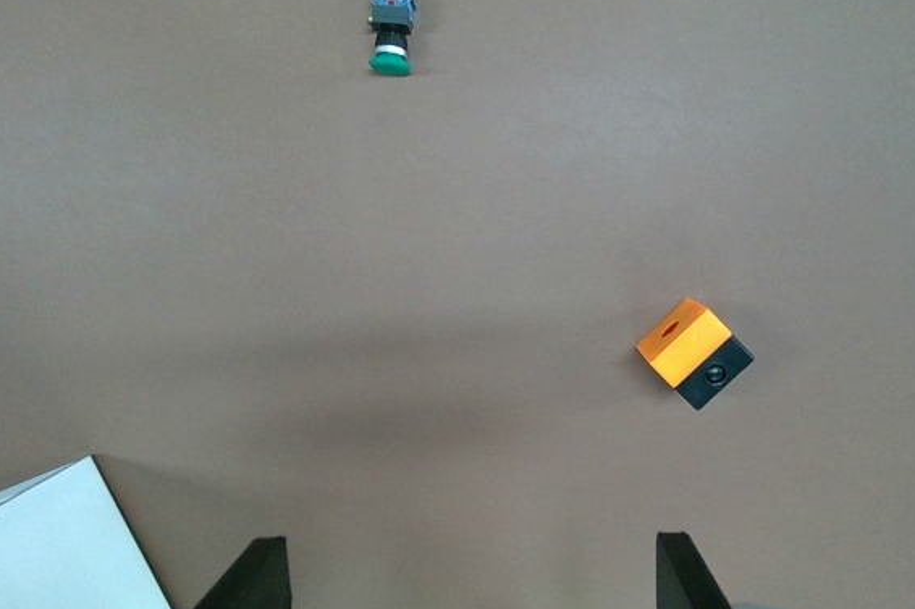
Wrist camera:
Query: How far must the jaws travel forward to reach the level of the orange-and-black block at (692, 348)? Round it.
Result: about 40 cm
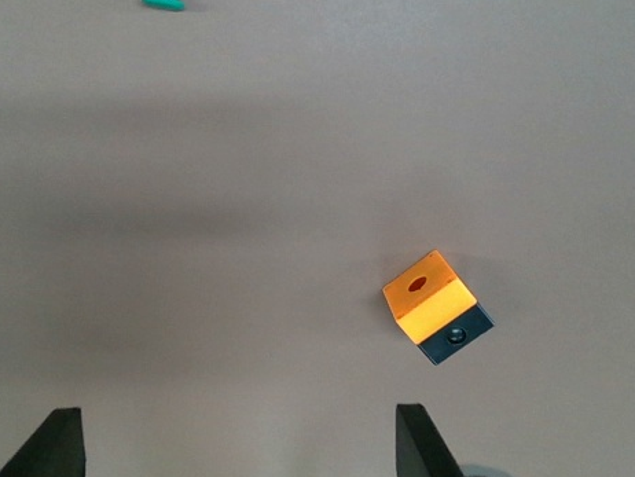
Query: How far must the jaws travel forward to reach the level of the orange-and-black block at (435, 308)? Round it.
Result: about 33 cm
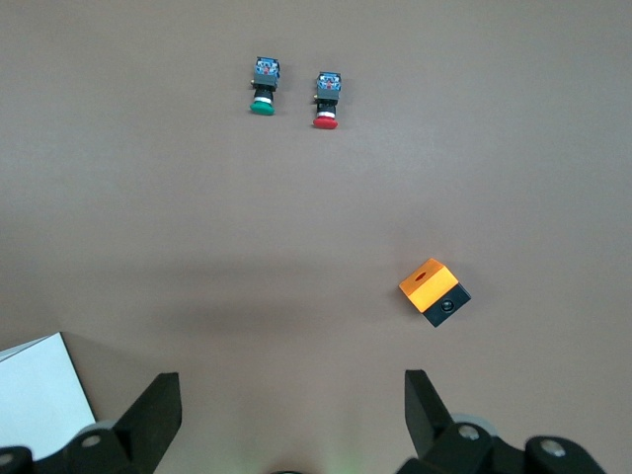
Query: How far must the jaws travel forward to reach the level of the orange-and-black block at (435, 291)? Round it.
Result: about 40 cm
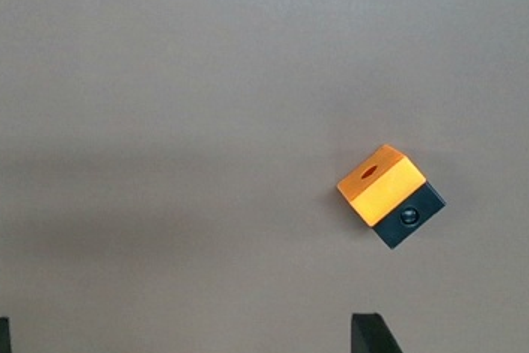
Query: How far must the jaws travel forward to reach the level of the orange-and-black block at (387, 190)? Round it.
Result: about 40 cm
